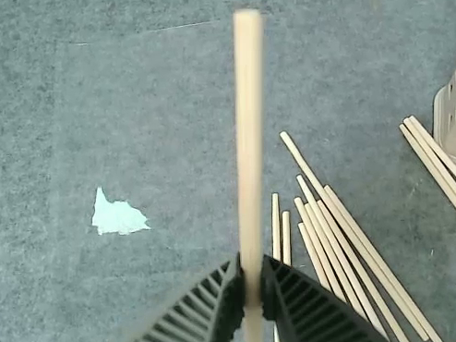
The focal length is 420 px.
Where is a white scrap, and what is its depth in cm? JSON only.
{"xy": [118, 215], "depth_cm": 34.4}
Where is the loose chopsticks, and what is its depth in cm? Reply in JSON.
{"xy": [353, 254], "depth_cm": 31.6}
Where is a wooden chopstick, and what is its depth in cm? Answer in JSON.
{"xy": [248, 134], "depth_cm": 10.5}
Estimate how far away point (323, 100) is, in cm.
36.4
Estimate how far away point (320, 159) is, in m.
0.35
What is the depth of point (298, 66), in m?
0.38
